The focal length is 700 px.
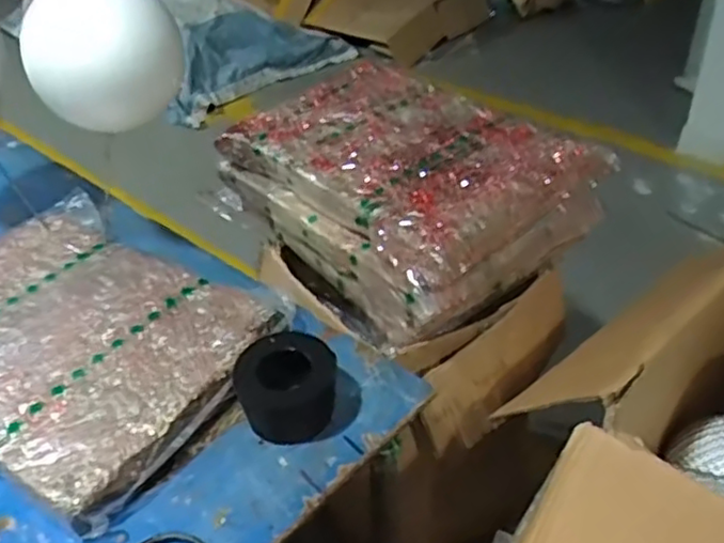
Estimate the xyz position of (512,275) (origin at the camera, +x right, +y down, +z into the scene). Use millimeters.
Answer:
(228, 6, 1067)

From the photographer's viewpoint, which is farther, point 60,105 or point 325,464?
point 60,105

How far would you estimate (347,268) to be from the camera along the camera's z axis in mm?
1050

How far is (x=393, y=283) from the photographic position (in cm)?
95.8

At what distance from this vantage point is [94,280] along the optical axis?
101.5 centimetres

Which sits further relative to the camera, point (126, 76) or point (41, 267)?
point (41, 267)

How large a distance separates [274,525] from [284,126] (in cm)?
71.4

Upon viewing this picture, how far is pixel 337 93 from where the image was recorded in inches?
51.70

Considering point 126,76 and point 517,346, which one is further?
point 517,346

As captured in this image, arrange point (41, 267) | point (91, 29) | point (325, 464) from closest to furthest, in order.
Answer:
1. point (325, 464)
2. point (91, 29)
3. point (41, 267)

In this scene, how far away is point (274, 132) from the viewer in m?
1.213

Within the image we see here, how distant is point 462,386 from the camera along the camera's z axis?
1.050 metres

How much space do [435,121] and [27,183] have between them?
0.815 metres

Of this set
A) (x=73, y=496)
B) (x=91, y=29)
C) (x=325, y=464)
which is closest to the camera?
(x=73, y=496)

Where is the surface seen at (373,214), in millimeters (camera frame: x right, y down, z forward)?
(16, -81, 996)

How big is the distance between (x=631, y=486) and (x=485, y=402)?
34.8 centimetres

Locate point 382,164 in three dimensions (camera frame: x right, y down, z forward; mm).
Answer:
(33, -168, 1095)

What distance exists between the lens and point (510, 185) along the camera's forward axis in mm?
1027

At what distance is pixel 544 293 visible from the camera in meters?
1.149

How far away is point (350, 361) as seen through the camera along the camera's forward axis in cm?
91.3

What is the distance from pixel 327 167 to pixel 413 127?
18.8cm

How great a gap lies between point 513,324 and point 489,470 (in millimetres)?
563

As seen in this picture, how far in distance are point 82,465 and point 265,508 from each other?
0.197m
